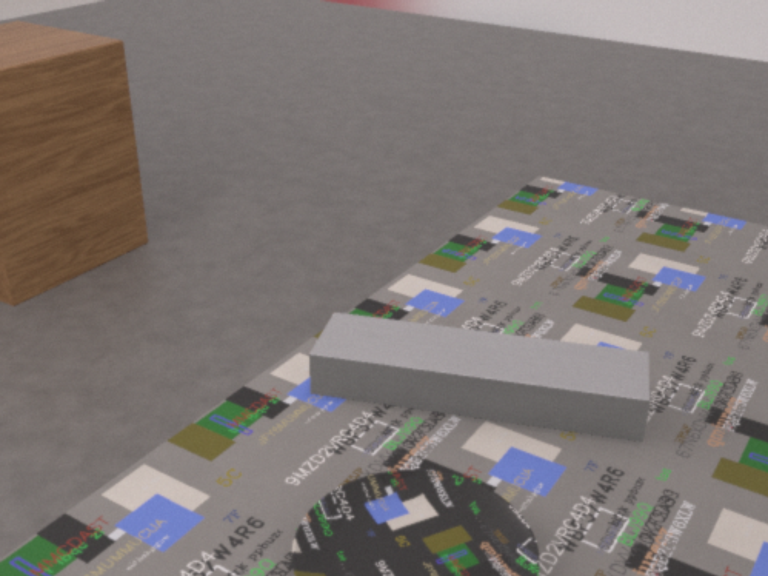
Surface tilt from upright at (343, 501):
60 deg
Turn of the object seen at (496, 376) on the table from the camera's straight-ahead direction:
77 deg
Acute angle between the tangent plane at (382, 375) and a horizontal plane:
90 deg
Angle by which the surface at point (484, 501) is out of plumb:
59 deg
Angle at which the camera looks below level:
28 deg
